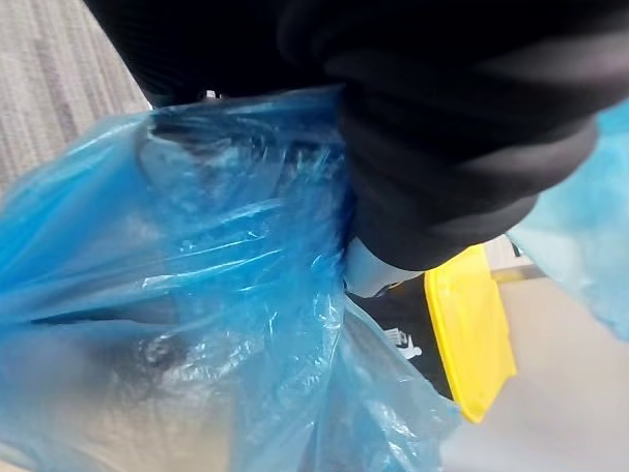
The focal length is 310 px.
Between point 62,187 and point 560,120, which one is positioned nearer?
point 560,120

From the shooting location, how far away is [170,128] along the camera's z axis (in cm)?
9.7

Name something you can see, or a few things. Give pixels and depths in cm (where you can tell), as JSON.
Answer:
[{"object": "dark bin", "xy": [469, 335], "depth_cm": 60.0}, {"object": "blue bag", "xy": [230, 295]}]

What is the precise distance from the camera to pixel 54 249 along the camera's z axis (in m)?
0.109

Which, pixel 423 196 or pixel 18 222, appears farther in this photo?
pixel 18 222

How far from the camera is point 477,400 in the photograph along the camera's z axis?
0.578 m

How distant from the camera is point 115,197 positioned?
105 mm

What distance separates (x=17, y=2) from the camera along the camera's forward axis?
53.4 centimetres

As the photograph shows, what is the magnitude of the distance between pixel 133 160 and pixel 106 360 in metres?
0.077

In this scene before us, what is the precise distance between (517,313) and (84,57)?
1.107 metres

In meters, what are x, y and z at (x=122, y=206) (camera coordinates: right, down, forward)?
(-0.063, -0.010, 0.105)

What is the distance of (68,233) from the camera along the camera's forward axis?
10.8 centimetres

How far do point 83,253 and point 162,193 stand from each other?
0.037 meters

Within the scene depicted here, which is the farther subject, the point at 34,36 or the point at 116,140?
the point at 34,36

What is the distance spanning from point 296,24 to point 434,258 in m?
0.060

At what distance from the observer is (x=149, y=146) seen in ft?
0.327

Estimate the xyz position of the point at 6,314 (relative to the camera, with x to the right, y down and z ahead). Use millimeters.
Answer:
(-111, 28, 114)

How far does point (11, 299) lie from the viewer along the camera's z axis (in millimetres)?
113
